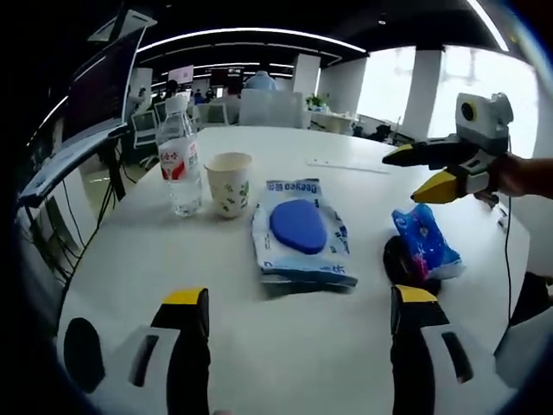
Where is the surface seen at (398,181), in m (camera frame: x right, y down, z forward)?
(0.328, -0.100, 0.501)

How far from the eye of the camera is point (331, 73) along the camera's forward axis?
458.8 cm

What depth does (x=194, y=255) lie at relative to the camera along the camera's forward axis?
0.637ft

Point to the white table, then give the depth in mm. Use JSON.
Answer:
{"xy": [285, 346], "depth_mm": 128}

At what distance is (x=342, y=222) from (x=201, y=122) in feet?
8.48

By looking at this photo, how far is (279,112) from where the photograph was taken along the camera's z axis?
112.8 centimetres

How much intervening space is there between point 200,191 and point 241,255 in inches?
4.87

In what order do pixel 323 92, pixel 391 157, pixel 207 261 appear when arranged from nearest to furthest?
pixel 207 261, pixel 391 157, pixel 323 92

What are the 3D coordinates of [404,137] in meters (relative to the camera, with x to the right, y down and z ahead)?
(1.666, -1.127, 2.220)

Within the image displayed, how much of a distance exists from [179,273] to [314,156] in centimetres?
49.9

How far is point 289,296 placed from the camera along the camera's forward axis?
172mm

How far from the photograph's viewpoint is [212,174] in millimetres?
207

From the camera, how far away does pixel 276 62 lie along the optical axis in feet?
14.74

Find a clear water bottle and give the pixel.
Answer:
(180, 164)

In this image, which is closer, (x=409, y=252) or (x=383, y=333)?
(x=383, y=333)

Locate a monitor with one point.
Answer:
(98,91)

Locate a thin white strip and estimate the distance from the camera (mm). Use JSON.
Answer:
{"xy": [346, 166], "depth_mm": 519}

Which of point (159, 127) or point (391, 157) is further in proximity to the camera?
point (159, 127)

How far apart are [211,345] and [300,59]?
6.11m

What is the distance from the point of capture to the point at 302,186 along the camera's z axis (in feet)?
1.08

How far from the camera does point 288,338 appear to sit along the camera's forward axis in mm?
135

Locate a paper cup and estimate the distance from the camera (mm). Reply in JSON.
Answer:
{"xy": [230, 183], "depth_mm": 220}

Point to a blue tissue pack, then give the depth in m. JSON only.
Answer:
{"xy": [425, 245], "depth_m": 0.209}
